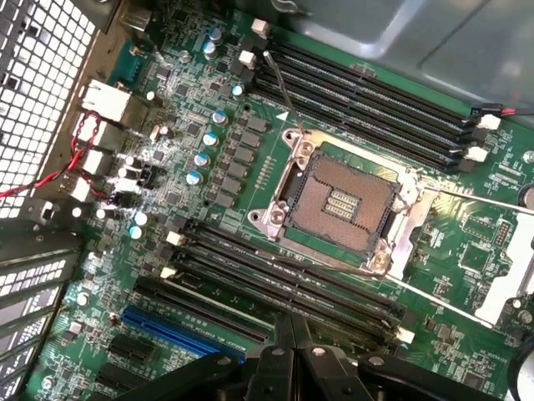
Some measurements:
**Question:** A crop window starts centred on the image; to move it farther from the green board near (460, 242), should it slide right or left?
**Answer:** Left

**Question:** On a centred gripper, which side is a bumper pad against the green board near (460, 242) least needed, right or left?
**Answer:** Left

